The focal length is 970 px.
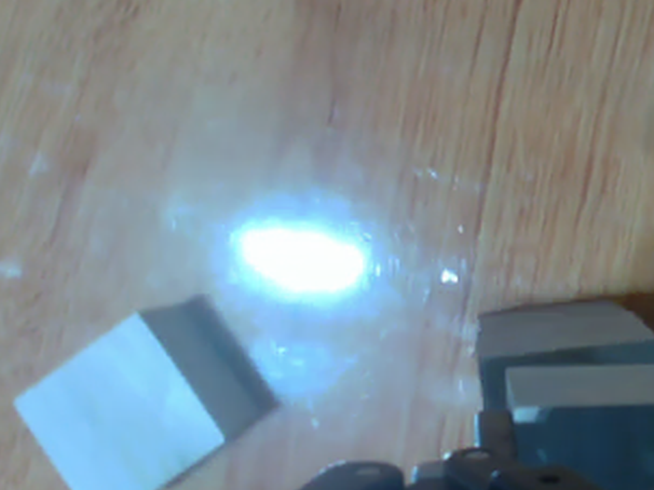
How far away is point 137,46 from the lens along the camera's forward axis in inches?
14.70

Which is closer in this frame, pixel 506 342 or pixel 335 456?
pixel 506 342

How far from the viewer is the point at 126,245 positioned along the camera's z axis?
1.233 ft

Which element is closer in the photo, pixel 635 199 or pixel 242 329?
pixel 635 199

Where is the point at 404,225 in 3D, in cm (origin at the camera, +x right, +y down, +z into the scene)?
(2.9, -0.7, 36.0)

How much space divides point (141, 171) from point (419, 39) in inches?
4.49

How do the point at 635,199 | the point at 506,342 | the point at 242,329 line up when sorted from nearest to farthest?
the point at 506,342, the point at 635,199, the point at 242,329

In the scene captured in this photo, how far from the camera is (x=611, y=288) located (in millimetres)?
349

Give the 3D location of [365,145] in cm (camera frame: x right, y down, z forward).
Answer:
(1.4, -3.7, 36.1)

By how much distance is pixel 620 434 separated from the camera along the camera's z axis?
174 mm

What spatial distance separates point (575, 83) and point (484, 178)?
49mm

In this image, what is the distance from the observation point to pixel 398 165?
36.0cm

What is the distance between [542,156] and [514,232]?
0.098ft

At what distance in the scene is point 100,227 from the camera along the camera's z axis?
0.38m

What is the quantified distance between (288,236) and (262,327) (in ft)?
0.11

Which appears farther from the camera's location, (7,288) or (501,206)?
(7,288)

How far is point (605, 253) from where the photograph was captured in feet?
1.15

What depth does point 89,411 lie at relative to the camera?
0.33 metres

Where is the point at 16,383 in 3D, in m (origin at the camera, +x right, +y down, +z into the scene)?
(-0.113, 0.050, 0.383)

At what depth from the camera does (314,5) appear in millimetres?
363

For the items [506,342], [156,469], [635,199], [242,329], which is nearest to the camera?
[506,342]

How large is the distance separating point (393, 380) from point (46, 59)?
0.18 meters

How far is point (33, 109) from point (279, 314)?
0.12 metres
